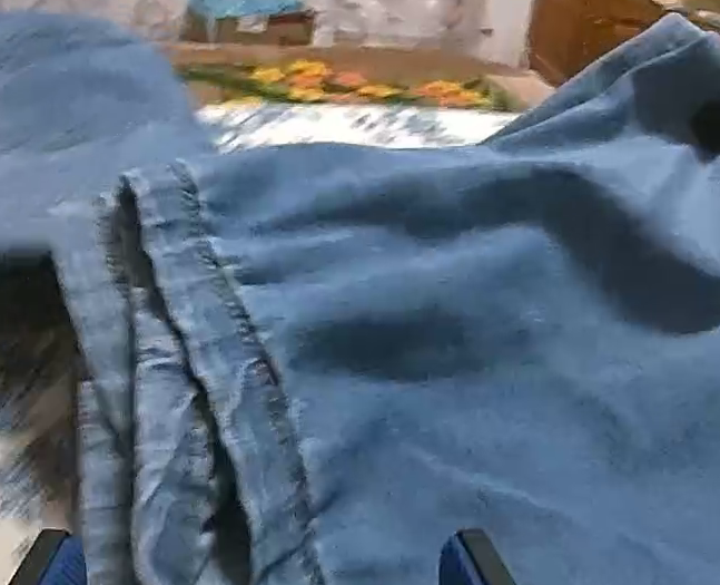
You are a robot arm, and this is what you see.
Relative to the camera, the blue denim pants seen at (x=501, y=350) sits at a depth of seven inches.
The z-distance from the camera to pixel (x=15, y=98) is twelve inches.
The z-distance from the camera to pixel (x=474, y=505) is six inches.
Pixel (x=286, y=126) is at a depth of sixteen inches.
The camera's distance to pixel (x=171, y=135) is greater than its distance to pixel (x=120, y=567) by six inches.
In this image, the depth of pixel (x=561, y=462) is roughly six inches.
